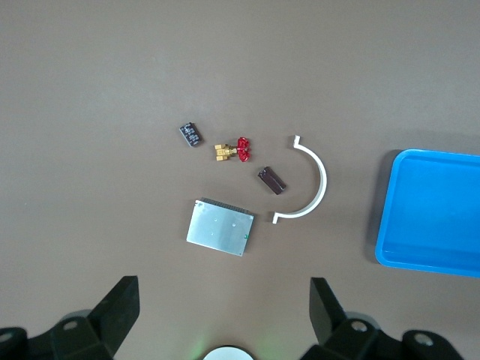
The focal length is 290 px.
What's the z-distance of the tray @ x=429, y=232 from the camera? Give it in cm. 65.2 cm
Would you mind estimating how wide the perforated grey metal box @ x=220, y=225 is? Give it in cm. 13.0 cm
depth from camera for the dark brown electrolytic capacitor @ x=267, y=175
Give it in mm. 632 mm
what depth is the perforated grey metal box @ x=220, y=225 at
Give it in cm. 63.8 cm
